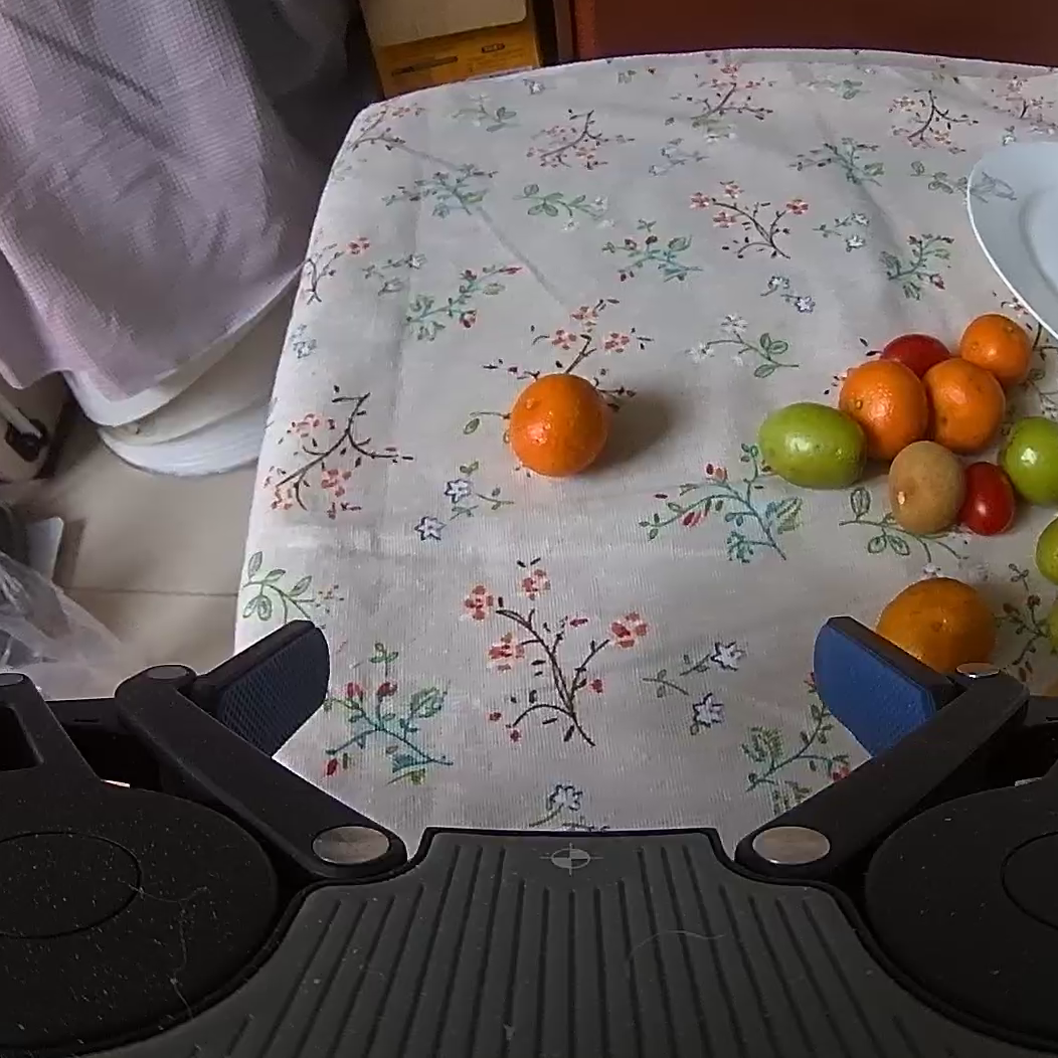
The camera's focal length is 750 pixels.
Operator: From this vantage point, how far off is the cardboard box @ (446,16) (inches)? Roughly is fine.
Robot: The camera is 19 inches from the cardboard box @ (446,16).
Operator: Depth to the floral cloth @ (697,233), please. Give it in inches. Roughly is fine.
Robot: Roughly 13 inches.
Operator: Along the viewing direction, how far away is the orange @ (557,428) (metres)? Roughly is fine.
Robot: Around 0.23 metres.
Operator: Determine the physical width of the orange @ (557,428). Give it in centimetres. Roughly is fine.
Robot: 3 centimetres or so.
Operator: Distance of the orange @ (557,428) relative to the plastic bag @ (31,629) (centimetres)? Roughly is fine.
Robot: Best guess: 47 centimetres.
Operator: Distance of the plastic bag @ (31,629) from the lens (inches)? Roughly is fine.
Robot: I'd estimate 17 inches.
